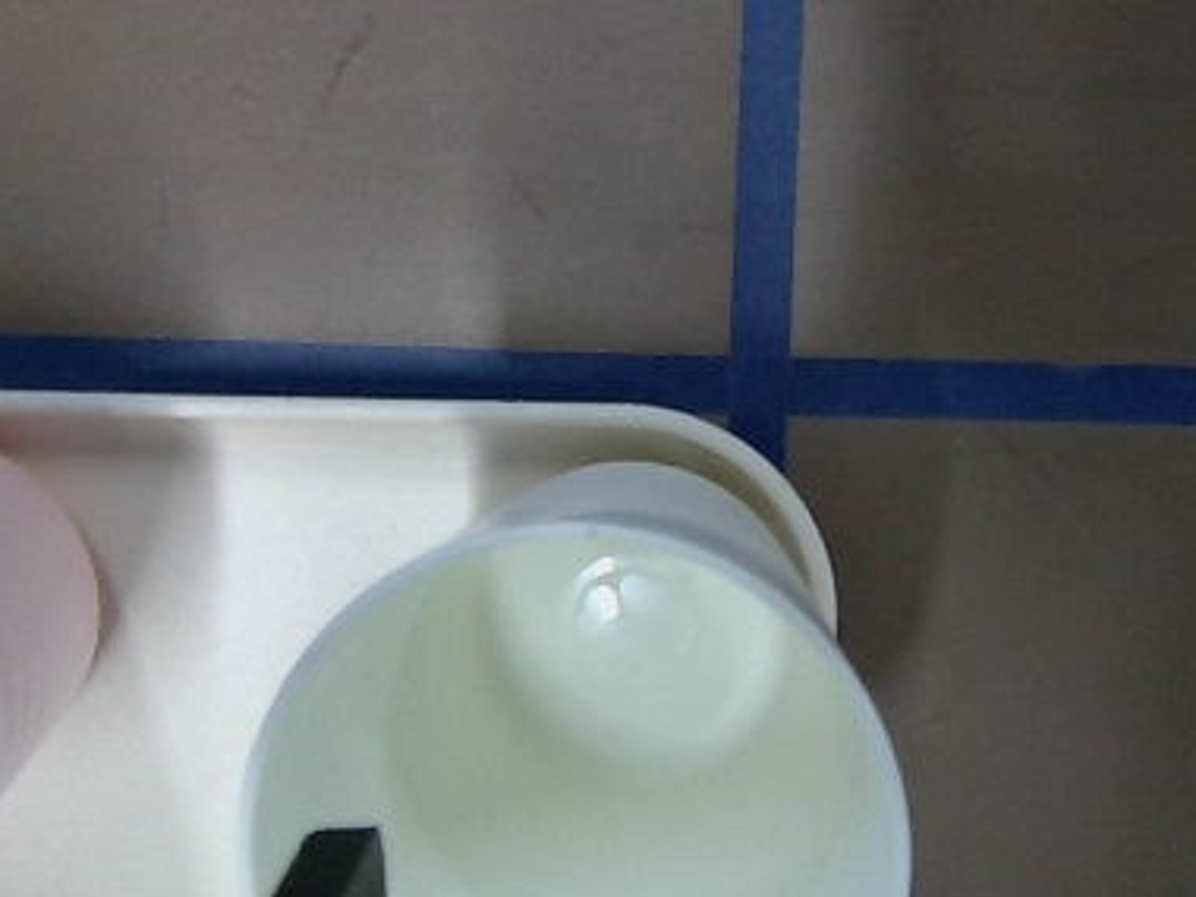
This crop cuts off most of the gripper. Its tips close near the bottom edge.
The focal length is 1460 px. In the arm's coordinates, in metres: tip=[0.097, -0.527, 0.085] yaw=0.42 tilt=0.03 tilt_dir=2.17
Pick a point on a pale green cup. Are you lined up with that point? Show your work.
Pale green cup: pixel (586, 804)
Going straight down, the gripper lands at: (814, 641)
Gap right in the image ≈ -0.039 m
Gap up in the image ≈ -0.029 m
Image right, in the arm's axes = (cos(yaw), sin(yaw)) = (cos(0.42), sin(0.42)) = (0.913, 0.408)
Image up, in the arm's axes = (-sin(yaw), cos(yaw)) = (-0.408, 0.913)
Move = gap right × image right + gap up × image up = -0.039 × (0.913, 0.408) + (-0.029) × (-0.408, 0.913) = (-0.024, -0.042) m
Goal = tip + move = (0.097, -0.527) + (-0.024, -0.042) = (0.073, -0.569) m
Distance to move = √((-0.024)² + (-0.042)²) = 0.048 m
Lined up (within 0.02 m)? 0.048 ≥ 0.02, so no
